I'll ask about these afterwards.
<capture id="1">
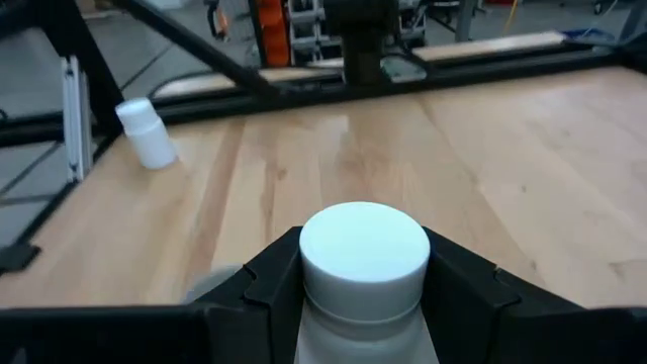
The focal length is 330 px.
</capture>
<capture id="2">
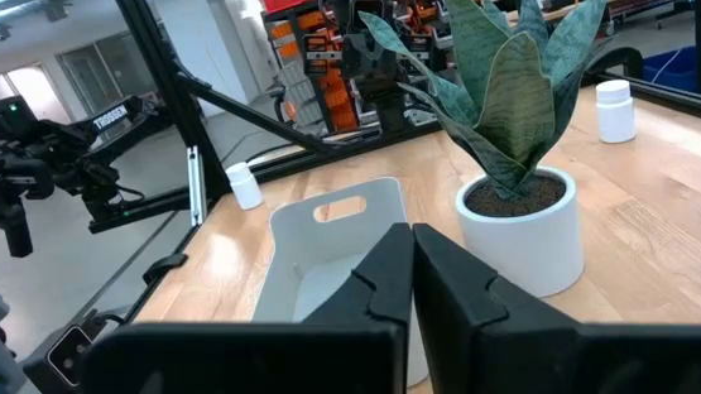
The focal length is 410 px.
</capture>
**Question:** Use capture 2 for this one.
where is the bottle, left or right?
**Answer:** right

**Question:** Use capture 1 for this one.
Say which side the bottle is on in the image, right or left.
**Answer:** left

